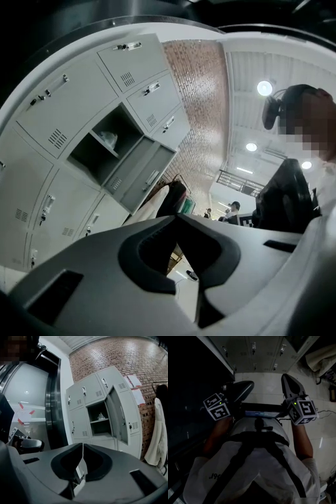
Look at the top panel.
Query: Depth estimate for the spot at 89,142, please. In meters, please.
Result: The depth is 0.698 m.
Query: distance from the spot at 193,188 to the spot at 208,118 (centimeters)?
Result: It comes to 198.3 cm.
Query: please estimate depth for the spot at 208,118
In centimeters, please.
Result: It's roughly 210.8 cm from the lens.
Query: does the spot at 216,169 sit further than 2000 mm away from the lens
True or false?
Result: True
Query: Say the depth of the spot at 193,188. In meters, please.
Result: About 2.847 m from the camera.
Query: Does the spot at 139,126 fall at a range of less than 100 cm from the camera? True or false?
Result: True
